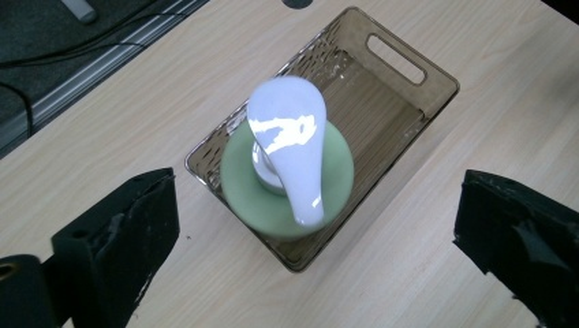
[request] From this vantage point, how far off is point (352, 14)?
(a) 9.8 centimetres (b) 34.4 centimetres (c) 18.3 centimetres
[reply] (b) 34.4 centimetres
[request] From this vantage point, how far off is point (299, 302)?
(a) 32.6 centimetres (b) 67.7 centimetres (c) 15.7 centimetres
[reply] (a) 32.6 centimetres
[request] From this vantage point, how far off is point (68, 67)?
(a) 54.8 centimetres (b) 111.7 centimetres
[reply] (b) 111.7 centimetres
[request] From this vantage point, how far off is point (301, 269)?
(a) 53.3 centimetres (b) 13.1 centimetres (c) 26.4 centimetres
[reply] (c) 26.4 centimetres
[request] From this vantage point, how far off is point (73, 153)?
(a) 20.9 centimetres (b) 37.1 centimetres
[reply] (b) 37.1 centimetres
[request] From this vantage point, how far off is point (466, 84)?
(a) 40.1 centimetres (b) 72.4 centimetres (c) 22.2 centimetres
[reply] (a) 40.1 centimetres
